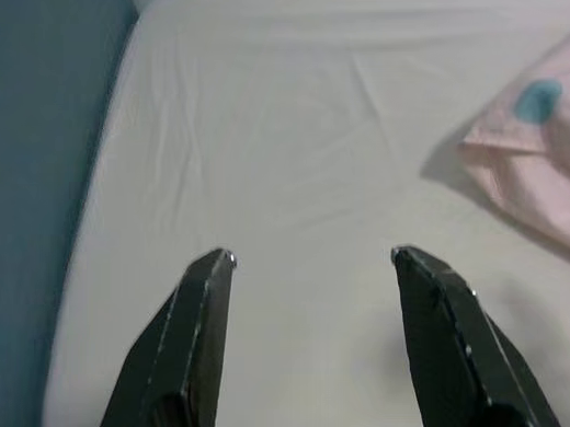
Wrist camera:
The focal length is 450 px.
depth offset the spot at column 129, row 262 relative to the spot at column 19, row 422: 9.6 cm.
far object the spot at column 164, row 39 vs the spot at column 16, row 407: The spot at column 164, row 39.
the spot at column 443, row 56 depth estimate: 61.2 cm.
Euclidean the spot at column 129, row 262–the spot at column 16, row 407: 17.7 cm.
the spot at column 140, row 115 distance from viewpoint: 67.9 cm.
